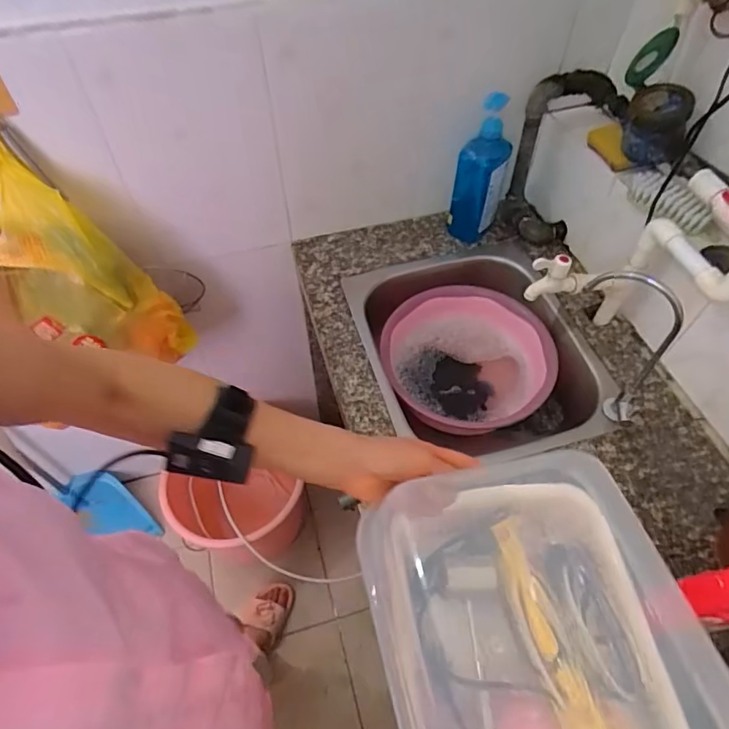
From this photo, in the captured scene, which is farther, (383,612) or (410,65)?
(410,65)

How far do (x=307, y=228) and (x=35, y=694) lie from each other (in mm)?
962

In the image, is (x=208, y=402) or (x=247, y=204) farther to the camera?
(x=247, y=204)

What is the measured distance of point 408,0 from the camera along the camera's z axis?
0.77m

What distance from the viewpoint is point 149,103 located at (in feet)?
2.75

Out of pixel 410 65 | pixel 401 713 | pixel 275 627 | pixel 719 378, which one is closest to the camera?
pixel 401 713

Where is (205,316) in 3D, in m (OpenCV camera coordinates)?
(-0.336, -0.101, 1.078)

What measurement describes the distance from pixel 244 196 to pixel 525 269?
575 mm

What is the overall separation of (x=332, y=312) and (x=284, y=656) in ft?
3.26

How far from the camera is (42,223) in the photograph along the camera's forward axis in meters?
0.74

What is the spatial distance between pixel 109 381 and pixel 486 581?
436 mm

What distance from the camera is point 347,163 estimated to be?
944mm

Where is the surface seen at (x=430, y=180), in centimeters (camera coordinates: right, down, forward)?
(13.2, -36.8, 101.6)

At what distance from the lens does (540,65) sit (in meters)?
0.97

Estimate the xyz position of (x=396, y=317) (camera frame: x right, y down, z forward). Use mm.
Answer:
(60, -89, 959)

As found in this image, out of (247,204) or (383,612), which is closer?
(383,612)

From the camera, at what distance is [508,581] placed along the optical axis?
0.56 meters

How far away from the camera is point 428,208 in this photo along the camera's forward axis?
1055 millimetres

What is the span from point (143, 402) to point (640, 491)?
652 millimetres

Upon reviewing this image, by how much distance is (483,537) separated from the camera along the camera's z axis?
1.919 feet

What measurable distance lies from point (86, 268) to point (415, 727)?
735mm

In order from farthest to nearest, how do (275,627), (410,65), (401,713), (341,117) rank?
1. (275,627)
2. (410,65)
3. (341,117)
4. (401,713)

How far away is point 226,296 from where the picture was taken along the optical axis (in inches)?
43.84
